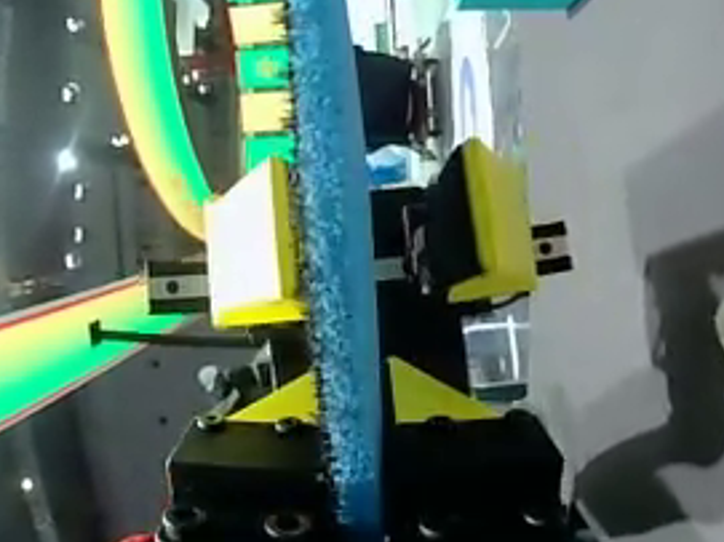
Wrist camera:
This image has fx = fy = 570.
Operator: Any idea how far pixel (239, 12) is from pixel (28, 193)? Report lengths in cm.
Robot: ~410.4 centimeters
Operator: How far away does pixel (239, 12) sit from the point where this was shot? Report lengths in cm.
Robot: ~765.8 centimeters
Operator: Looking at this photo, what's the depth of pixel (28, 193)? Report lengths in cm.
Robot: ~590.0 centimeters
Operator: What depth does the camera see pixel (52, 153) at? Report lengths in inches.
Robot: ~245.0 inches
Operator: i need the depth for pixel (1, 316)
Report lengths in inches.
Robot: ~221.3 inches
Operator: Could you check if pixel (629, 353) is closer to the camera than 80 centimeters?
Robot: Yes
